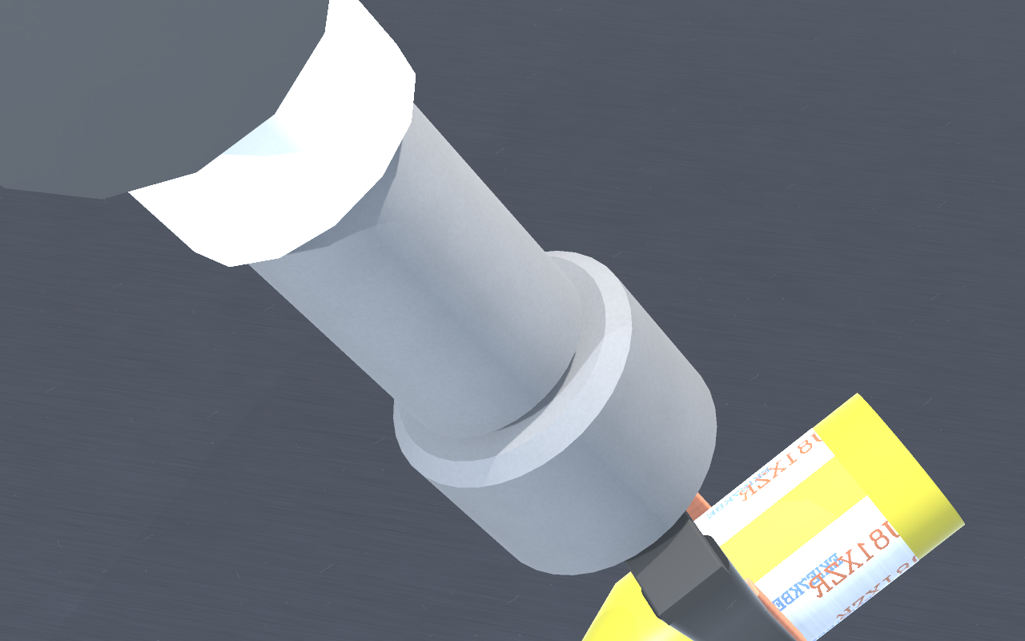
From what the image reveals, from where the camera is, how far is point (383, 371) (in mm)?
365

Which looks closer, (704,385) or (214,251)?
(214,251)

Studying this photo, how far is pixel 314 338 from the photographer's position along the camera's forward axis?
5.924 feet

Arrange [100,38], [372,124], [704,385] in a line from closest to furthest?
[100,38], [372,124], [704,385]

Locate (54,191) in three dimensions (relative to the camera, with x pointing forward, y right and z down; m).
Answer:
(0.286, -0.073, -0.021)

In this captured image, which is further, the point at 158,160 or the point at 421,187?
the point at 421,187

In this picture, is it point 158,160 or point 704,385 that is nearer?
point 158,160

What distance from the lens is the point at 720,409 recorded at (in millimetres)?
1719

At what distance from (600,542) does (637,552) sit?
0.01m

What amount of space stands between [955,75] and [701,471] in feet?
6.18

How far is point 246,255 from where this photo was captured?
0.33m

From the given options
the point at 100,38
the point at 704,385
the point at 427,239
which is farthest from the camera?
the point at 704,385

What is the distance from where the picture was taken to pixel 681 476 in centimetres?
39.8

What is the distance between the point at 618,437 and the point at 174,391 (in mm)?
1409

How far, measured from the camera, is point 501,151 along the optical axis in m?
2.06

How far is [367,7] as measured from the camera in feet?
7.64

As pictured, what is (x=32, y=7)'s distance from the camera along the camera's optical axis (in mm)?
266

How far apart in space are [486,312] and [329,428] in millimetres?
1359

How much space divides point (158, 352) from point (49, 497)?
0.22 m

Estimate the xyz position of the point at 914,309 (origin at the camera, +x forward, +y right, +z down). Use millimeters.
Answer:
(1837, 413, -11)

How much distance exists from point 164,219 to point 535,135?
1.77m

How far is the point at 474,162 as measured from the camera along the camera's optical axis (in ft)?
6.72

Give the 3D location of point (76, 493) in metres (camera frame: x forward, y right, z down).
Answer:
(1.635, -0.399, 0.159)
